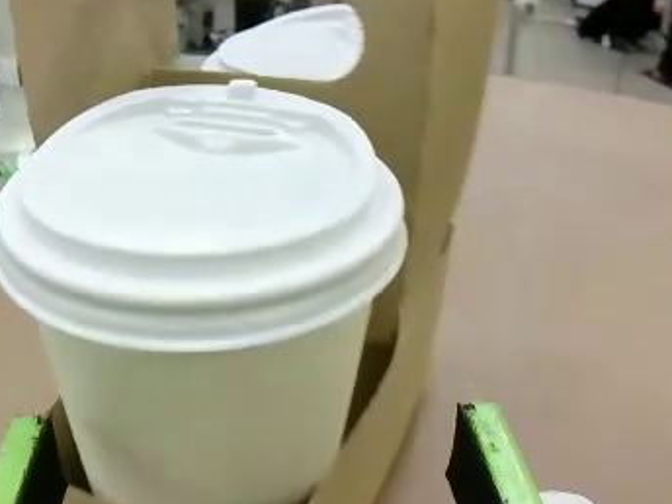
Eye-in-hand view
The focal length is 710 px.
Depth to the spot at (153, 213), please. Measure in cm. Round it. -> 12
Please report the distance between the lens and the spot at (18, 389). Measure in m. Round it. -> 0.32
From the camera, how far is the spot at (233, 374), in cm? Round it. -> 13
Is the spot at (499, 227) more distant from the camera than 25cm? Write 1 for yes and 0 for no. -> 1
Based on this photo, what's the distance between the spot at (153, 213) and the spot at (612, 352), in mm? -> 314
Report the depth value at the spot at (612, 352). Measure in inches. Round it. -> 14
